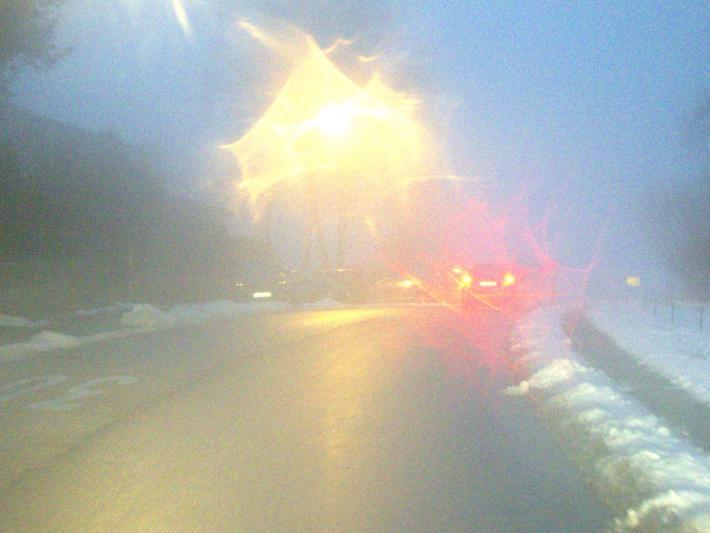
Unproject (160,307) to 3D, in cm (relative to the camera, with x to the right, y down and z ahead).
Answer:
(-392, 81, 3311)

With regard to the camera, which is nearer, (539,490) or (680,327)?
(539,490)

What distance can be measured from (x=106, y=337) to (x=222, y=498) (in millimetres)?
17263

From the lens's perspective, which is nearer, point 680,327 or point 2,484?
point 2,484

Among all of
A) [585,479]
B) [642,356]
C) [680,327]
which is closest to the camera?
[585,479]

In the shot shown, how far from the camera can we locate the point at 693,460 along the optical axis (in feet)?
32.3

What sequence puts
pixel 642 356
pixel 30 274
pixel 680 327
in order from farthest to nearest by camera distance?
1. pixel 30 274
2. pixel 680 327
3. pixel 642 356

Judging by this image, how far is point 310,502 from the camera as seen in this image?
9.51m

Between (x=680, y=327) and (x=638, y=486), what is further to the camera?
(x=680, y=327)

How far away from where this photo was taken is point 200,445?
12.1 m

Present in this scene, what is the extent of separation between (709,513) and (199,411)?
683 cm

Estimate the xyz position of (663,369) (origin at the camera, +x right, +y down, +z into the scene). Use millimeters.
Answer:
(3386, 1120, 18036)

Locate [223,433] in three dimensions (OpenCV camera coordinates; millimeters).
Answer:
(-1030, 1303, 12874)

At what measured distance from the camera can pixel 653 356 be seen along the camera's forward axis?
65.2ft

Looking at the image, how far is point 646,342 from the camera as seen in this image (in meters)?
21.6

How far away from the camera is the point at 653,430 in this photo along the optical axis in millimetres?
11611

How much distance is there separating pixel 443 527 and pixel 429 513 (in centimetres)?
41

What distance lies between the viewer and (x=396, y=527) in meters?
8.65

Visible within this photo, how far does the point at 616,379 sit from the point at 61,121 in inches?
498

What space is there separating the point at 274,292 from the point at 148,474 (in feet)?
130

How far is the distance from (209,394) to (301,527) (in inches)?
313

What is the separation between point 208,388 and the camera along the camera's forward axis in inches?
661

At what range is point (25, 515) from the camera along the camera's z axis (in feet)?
29.3
